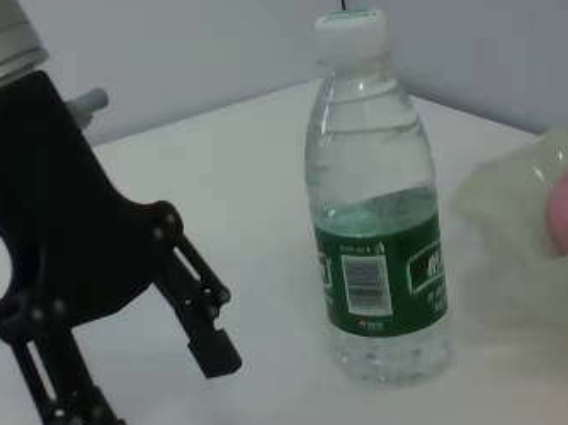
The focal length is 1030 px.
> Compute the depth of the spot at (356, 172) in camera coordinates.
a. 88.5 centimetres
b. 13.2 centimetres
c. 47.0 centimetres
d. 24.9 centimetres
c.
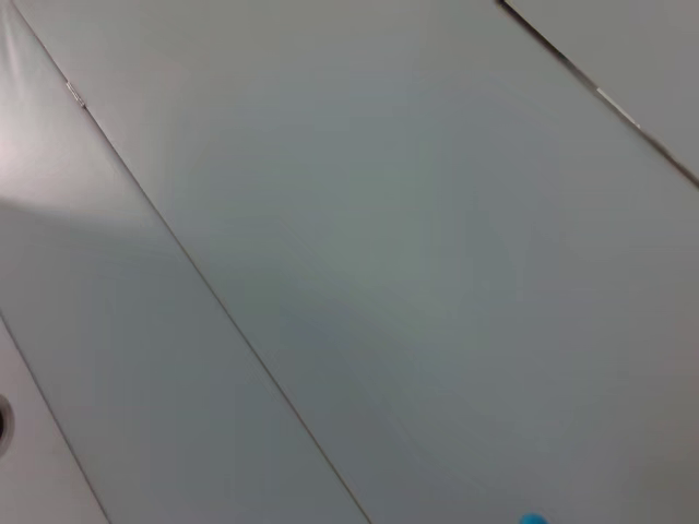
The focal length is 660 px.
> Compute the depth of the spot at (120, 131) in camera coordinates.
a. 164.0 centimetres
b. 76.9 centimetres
b.
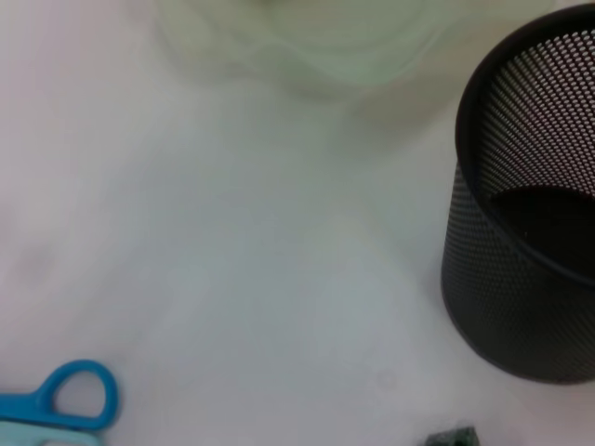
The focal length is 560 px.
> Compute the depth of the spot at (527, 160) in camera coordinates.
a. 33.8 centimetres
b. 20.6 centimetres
b.
